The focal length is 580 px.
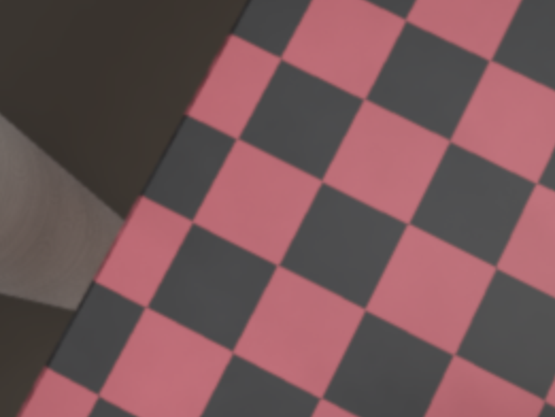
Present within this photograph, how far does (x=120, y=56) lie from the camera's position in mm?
415

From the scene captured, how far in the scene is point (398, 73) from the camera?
19.8cm

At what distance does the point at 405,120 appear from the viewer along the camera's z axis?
19.4 cm

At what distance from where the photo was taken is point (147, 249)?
184 mm

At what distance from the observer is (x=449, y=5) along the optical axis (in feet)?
0.670

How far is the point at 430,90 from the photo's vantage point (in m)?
0.197

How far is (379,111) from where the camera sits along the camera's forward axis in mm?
195

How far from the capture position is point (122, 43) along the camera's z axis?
411mm

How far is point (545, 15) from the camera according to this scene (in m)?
0.203
